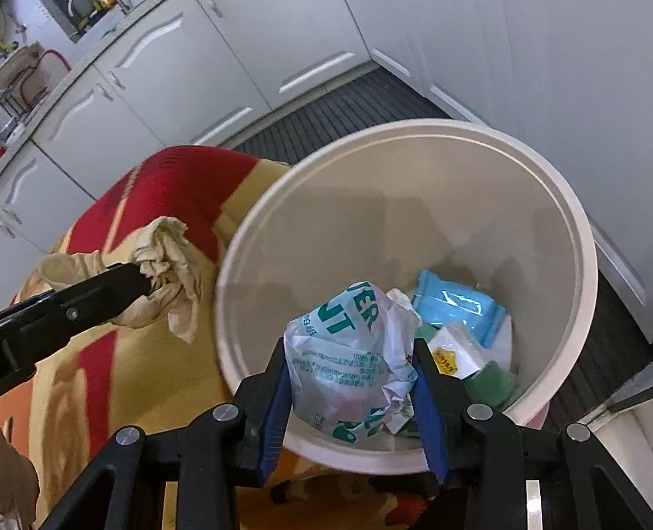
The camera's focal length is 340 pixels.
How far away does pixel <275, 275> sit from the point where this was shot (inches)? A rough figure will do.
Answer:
~12 inches.
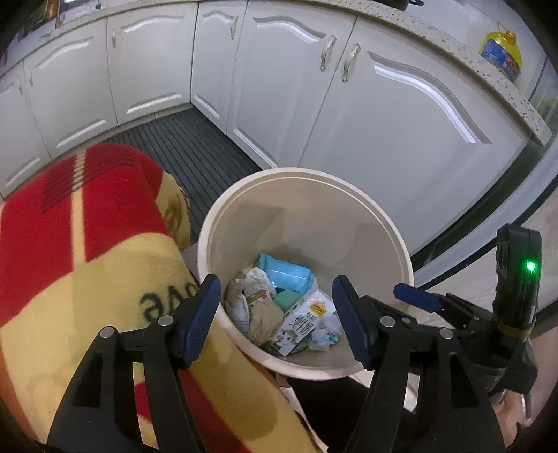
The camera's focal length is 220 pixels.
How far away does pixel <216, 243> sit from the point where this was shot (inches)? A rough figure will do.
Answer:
~9 inches.
